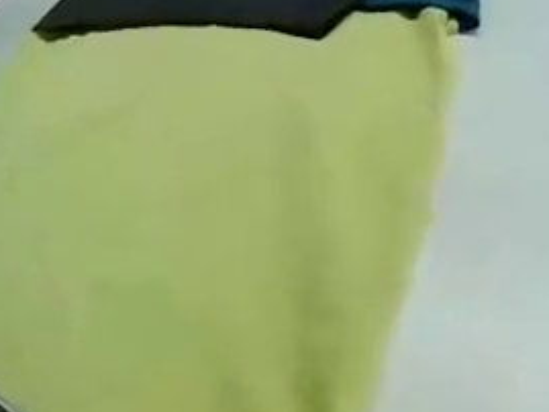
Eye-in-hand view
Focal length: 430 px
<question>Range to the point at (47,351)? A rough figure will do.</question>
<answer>About 6 inches.</answer>
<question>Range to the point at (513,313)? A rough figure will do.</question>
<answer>About 5 inches.</answer>
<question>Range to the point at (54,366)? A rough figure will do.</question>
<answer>About 6 inches.</answer>
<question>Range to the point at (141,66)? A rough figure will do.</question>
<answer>About 10 inches.</answer>
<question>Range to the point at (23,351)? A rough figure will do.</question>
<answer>About 6 inches.</answer>
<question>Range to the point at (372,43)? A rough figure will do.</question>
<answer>About 8 inches.</answer>
